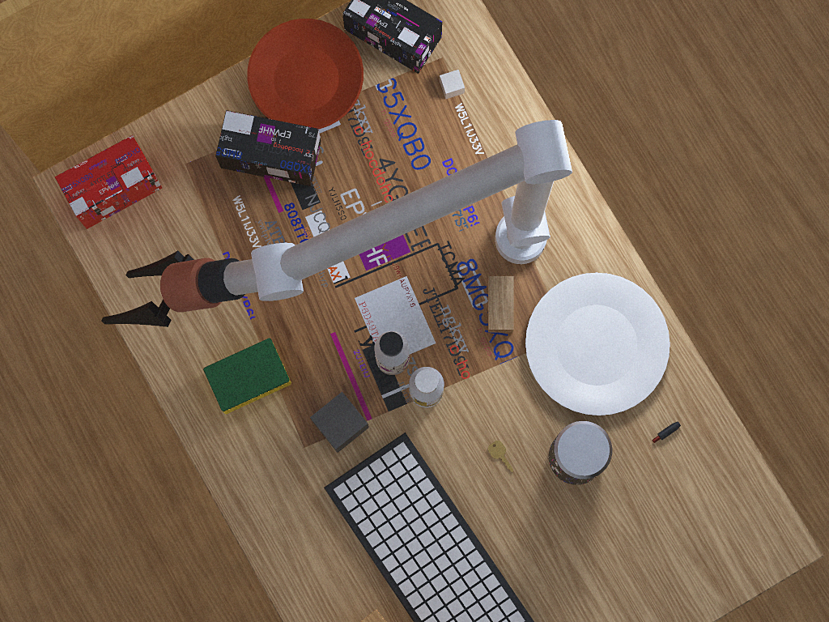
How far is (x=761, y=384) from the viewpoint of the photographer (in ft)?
11.074

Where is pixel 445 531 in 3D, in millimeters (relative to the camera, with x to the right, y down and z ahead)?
(41, 289, 2391)

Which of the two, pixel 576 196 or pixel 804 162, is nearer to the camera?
pixel 576 196

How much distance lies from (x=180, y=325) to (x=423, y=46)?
497 millimetres

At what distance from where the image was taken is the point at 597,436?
7.605 feet

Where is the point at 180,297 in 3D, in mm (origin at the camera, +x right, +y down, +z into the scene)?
(-284, -16, 2218)

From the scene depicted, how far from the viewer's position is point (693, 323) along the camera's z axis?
339.4cm

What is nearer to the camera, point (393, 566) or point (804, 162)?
point (393, 566)

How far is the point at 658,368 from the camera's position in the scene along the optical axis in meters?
2.427

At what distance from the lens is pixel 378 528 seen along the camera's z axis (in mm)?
2395

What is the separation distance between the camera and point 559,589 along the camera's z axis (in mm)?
2395

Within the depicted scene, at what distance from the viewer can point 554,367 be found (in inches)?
95.86

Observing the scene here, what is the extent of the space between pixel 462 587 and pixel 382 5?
782mm

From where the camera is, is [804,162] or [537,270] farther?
[804,162]

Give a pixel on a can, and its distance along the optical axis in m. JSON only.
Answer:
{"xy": [580, 453], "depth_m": 2.314}

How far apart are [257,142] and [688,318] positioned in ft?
4.040

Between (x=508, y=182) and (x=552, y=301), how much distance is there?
17.93 inches

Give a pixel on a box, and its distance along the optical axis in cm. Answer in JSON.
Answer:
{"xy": [394, 29], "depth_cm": 244.8}

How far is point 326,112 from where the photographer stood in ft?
8.172
